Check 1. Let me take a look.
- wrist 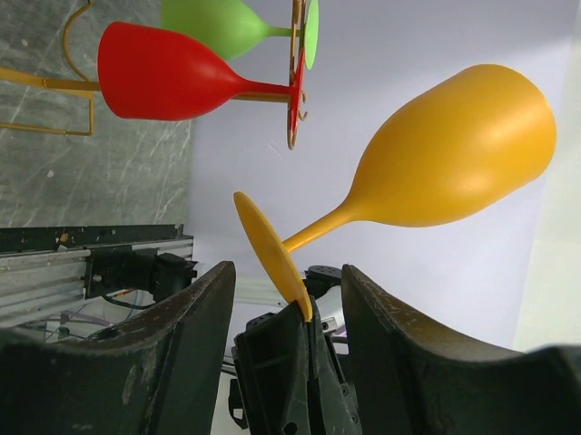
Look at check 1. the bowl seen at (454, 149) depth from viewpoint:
178 millimeters.
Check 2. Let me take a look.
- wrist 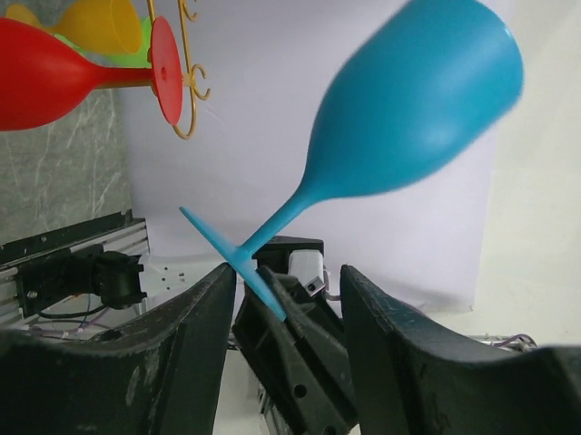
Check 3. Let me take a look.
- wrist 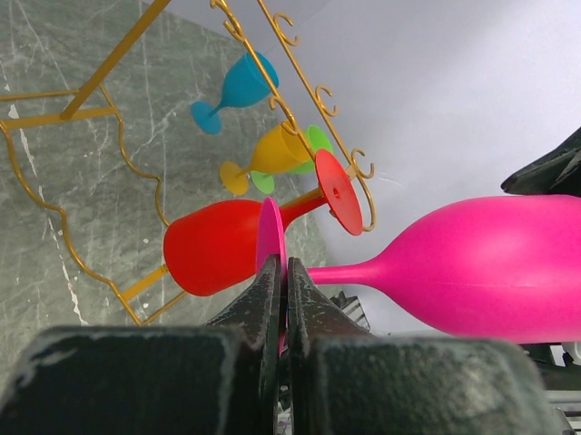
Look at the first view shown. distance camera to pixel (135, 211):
681 millimeters.
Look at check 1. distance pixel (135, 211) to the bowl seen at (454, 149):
630 millimeters.
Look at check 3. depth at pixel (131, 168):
544 millimeters.
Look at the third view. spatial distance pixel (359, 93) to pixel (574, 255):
768 millimeters.
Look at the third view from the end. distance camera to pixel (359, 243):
886 millimeters.
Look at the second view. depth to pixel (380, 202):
858 millimeters.
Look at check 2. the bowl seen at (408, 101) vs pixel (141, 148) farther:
Pixel (141, 148).
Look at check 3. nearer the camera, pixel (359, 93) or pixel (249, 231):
Pixel (249, 231).
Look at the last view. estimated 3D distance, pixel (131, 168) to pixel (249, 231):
336 millimeters.
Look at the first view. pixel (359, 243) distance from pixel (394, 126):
709 millimeters.
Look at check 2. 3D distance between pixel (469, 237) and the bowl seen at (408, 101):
831 millimeters.
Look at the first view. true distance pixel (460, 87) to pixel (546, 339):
961 millimeters.
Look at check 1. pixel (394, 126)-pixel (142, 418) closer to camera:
Pixel (142, 418).
